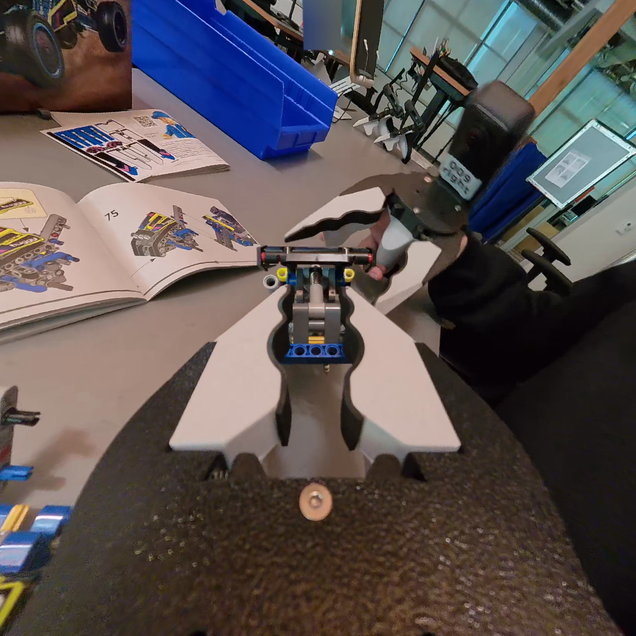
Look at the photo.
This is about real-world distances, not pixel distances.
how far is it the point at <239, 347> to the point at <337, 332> Approximately 5.6 centimetres
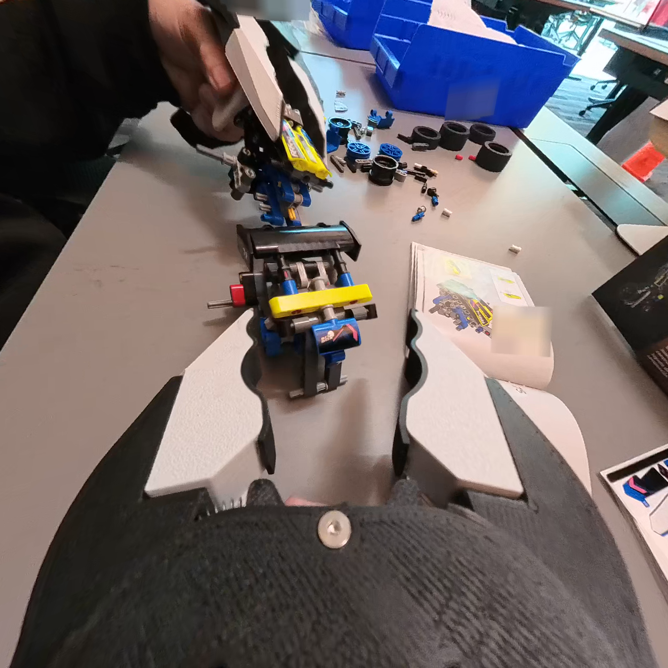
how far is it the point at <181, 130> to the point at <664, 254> Approximately 41.9 centimetres
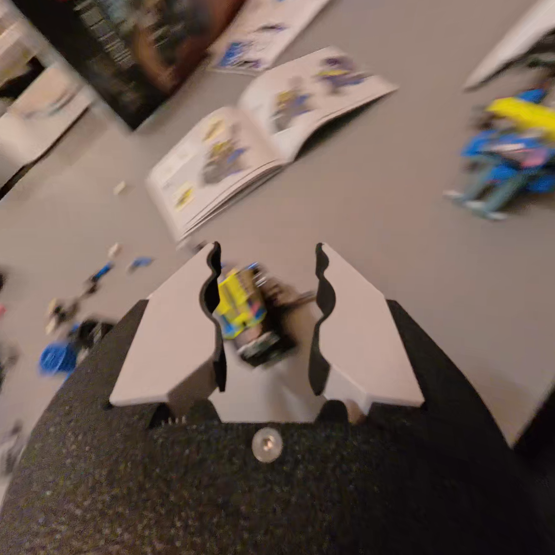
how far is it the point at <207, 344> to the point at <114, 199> Approximately 29.7 centimetres
